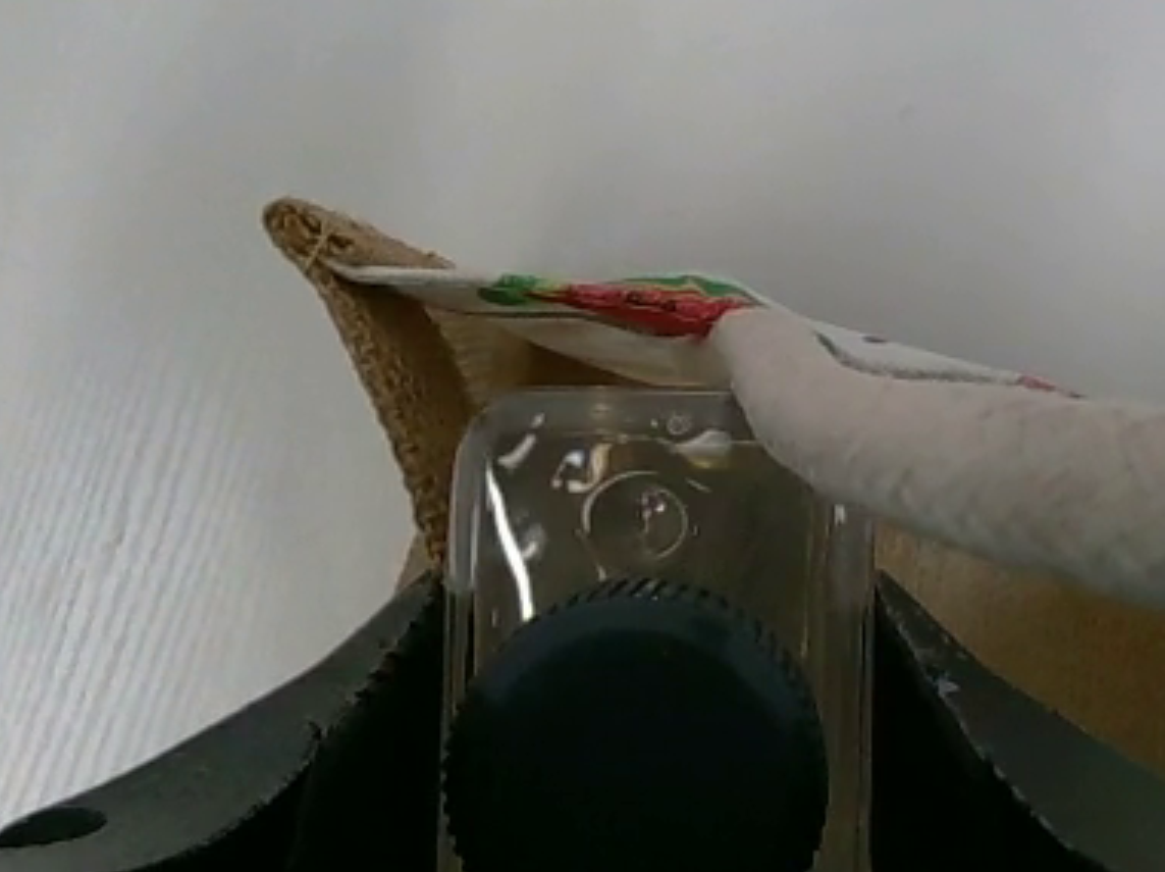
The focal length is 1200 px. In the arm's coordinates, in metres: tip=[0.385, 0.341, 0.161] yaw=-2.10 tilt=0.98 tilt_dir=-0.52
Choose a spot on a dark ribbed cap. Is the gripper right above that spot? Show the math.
Dark ribbed cap: at (640, 781)
Going straight down, the gripper lands at: (657, 592)
Gap right in the picture ~ -0.001 m
Gap up in the picture ~ -0.014 m
Picture right, in the arm's axes = (cos(yaw), sin(yaw)) = (cos(-2.10), sin(-2.10)) = (-0.505, -0.863)
Picture up, in the arm's axes = (-sin(yaw), cos(yaw)) = (0.863, -0.505)
Move = gap right * picture right + gap up * picture up = -0.001 * (-0.505, -0.863) + (-0.014) * (0.863, -0.505) = (-0.012, 0.008) m
Goal = tip + move = (0.385, 0.341) + (-0.012, 0.008) = (0.373, 0.349) m
Distance to move = sqrt((-0.012)**2 + 0.008**2) = 0.014 m
Lined up (within 0.02 m)? 0.014 < 0.02, so yes
